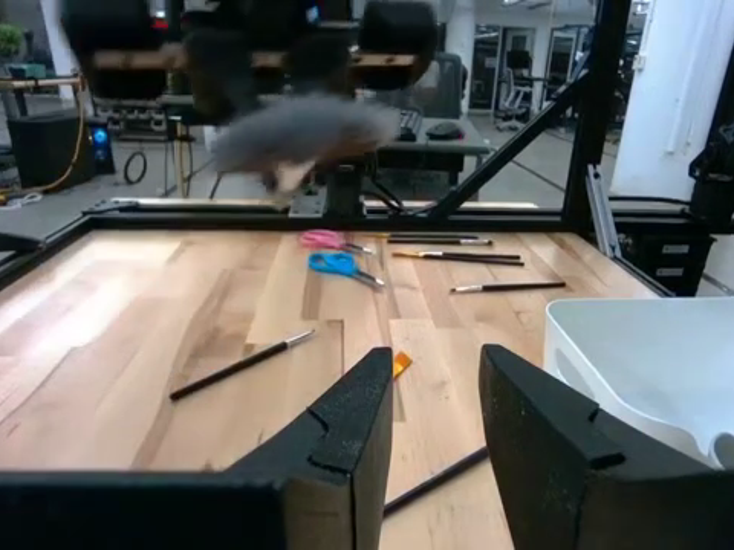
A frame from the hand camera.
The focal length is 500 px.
depth reading for point 688,92 (mm) ... 3034
spatial distance point 688,92 to point 483,57 (mm) ... 1568
point 684,243 depth estimate (mm) ... 756
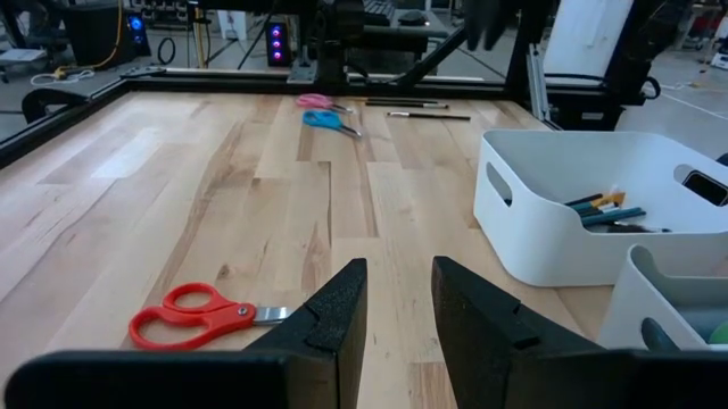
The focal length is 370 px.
depth reading for point 188,220 (mm) ... 340
spatial distance point 587,278 to point 64,333 (mm) ... 373
point 16,255 depth estimate (mm) ... 291
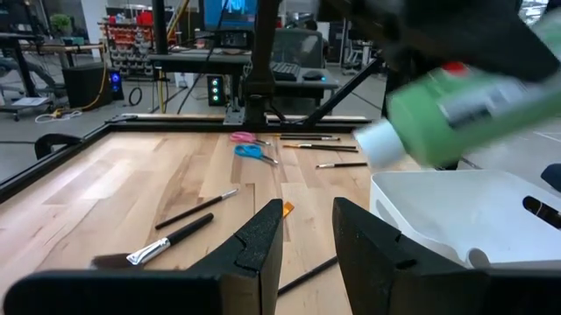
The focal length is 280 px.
depth reading for point 111,237 (mm) ... 339
spatial distance point 111,237 to point 86,187 (mm) ... 156
point 119,173 depth estimate (mm) ... 493
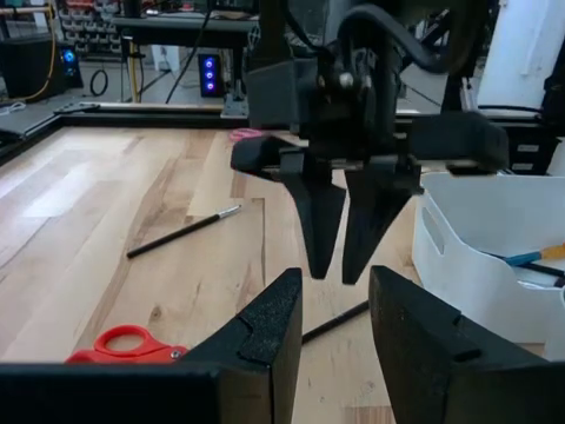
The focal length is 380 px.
depth reading for point 410,209 (mm) ... 452
spatial distance point 8,330 to point 546,239 (mm) ... 467
point 546,239 depth estimate (mm) ... 362
